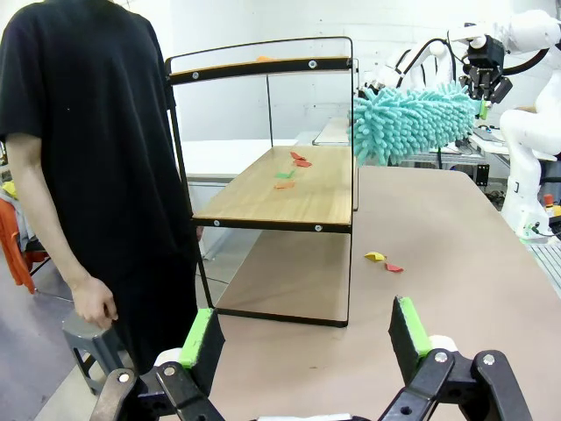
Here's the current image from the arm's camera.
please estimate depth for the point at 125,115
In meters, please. 0.499
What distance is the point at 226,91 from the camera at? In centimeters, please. 249.6
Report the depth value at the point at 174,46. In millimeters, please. 1690
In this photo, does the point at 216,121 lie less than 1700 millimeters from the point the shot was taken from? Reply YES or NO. NO
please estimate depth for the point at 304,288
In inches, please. 19.9
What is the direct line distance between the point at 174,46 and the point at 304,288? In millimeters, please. 1858
